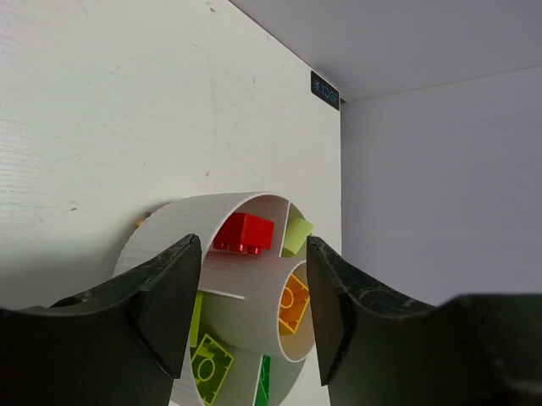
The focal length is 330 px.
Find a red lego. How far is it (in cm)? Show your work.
Location: (245, 233)
Opposite edges: (241, 251), (246, 213)
Apparent size = √((246 − 241)² + (251 − 213)²) = 38 px
Actual size ≈ 2.3 cm
Distance = focal length × actual size ÷ apparent size = 330 × 2.3 ÷ 38 = 20.0 cm
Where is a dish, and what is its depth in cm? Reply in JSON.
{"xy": [169, 222], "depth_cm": 20.6}
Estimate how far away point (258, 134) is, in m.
0.375
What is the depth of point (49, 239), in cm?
19.6
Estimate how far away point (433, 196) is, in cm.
55.0
